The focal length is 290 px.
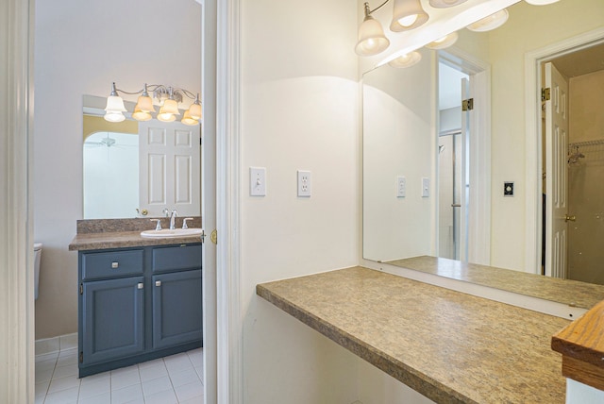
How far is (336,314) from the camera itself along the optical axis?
0.86m

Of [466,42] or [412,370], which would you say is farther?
[466,42]

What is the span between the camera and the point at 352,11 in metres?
1.46

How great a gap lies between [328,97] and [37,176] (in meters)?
2.20

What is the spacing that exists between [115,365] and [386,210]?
6.85 ft

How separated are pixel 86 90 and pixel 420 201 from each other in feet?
8.48

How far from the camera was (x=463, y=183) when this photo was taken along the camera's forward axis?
111cm

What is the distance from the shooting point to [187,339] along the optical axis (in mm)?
2215

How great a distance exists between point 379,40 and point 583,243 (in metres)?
1.00

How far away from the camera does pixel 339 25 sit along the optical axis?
4.63 feet

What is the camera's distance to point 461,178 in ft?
3.68

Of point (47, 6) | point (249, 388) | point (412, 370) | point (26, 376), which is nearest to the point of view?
point (412, 370)

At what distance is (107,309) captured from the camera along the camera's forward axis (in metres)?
1.95

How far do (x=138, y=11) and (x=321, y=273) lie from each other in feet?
8.94

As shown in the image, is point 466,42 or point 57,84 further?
point 57,84

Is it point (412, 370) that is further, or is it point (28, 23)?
point (28, 23)

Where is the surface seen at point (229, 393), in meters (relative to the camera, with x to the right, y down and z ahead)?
(-0.28, 0.74, 1.13)

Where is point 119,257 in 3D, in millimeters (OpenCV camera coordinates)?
(-1232, 373, 1984)

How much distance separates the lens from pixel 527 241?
3.12ft

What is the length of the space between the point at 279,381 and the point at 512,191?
115 centimetres

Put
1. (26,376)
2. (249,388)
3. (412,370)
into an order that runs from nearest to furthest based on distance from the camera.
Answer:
(412,370) → (26,376) → (249,388)

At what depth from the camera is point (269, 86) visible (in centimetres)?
122

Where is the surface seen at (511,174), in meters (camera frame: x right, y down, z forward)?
(0.70, -0.09, 0.98)
